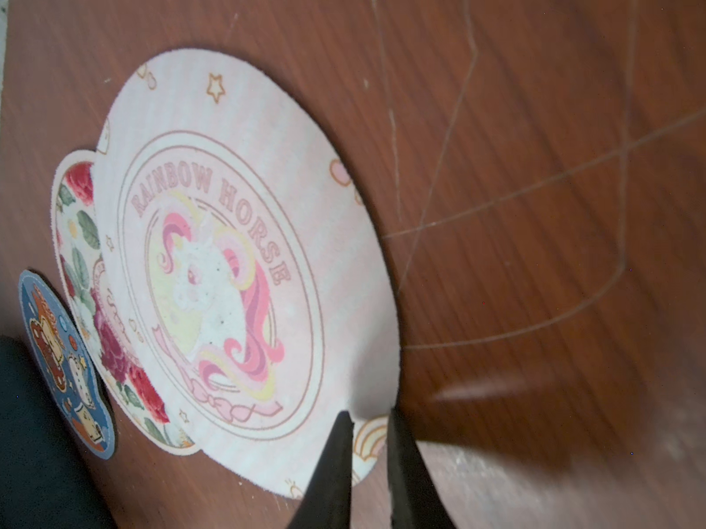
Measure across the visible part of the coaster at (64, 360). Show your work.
True span ~ 18.2 cm
Edge pixels: (24, 271), (106, 458)
Span in pixels = sqrt((106 - 24)**2 + (458 - 271)**2) = 204 px
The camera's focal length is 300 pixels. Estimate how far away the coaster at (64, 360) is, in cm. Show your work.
Distance from the camera = focal length * true span / span in pixels = 300 * 18.2 / 204 = 26.8 cm
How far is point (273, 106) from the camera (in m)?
0.086
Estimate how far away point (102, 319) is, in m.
0.200
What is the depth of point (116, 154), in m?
0.135
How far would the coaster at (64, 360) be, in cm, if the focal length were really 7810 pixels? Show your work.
Distance from the camera = focal length * true span / span in pixels = 7810 * 18.2 / 204 = 696.8 cm
